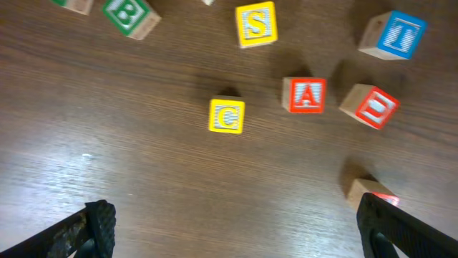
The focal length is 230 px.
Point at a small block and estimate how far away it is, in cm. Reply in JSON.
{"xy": [226, 106], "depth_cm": 20.7}
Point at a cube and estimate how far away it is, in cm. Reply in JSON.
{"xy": [395, 29], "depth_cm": 18.6}
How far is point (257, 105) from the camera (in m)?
0.236
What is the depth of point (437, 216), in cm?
26.6
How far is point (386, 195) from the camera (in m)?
0.226
